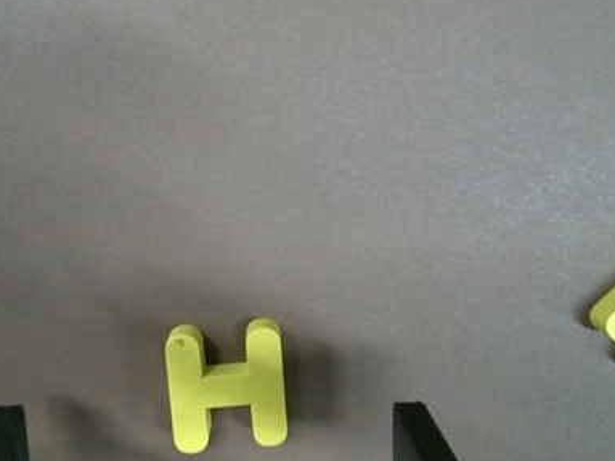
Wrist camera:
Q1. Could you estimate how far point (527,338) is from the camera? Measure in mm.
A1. Depth: 178 millimetres.

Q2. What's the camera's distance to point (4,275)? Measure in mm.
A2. Looks like 158 millimetres.

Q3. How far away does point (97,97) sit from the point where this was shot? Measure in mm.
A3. The camera is 153 millimetres from point (97,97).

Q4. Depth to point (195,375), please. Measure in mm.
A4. It's 160 millimetres away.

